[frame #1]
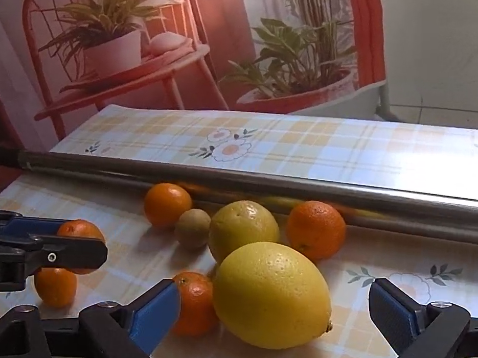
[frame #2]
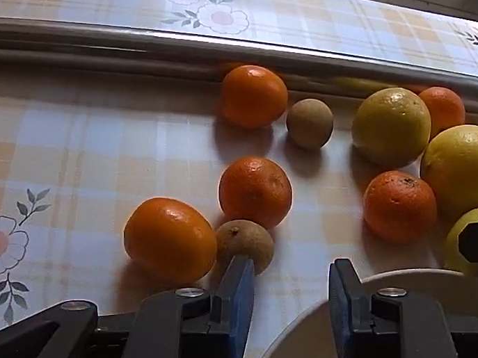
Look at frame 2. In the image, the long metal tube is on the left.
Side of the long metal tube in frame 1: right.
